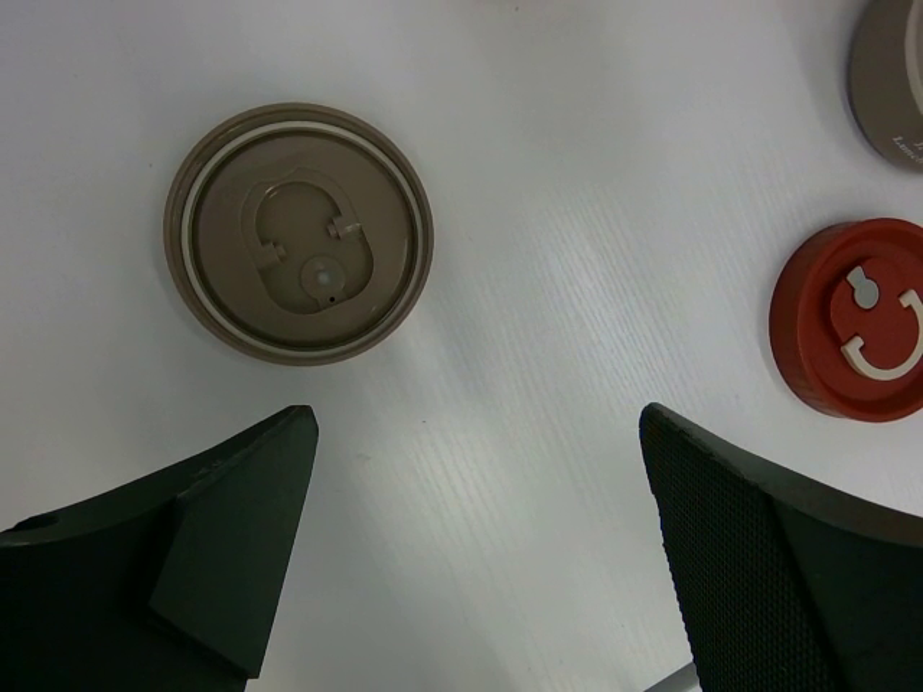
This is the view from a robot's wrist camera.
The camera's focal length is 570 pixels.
Operator: Planning a pinch grasp: is the brown lid at (299, 222) narrower than the 0.05 metres finger gap?
Robot: no
Operator: Of the brown lid at (299, 222) and the red lid at (847, 309), which sits deeper in the scene?
Robot: the red lid
Operator: distance from the red lid at (847, 309) to the brown lid at (299, 222)?
Robot: approximately 0.292 metres
